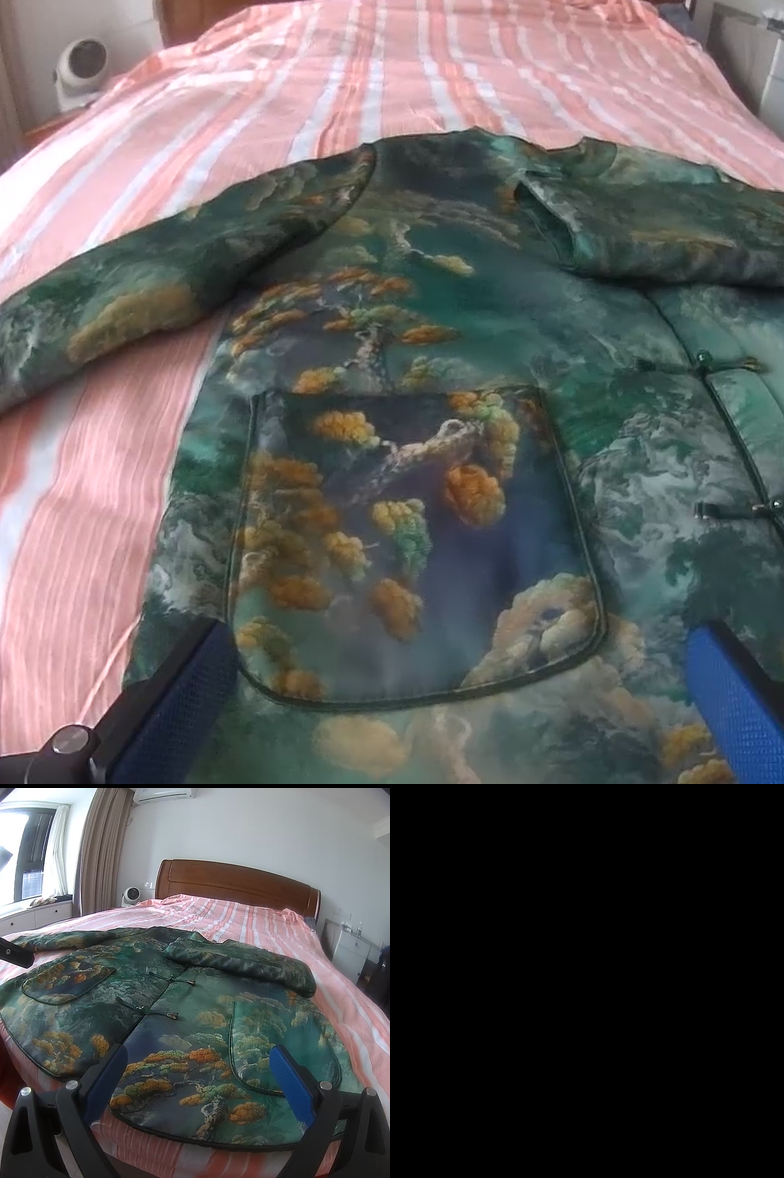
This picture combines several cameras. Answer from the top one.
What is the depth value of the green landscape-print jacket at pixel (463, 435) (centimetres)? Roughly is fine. About 23cm from the camera.
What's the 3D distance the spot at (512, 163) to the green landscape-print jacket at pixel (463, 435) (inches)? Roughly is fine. About 14in, straight-line.
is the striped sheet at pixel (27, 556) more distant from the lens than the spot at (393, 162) No.
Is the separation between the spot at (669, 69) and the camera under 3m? Yes.
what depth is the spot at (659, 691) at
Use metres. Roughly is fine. Approximately 0.14m.
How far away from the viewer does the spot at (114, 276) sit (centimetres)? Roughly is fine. That's 33cm.
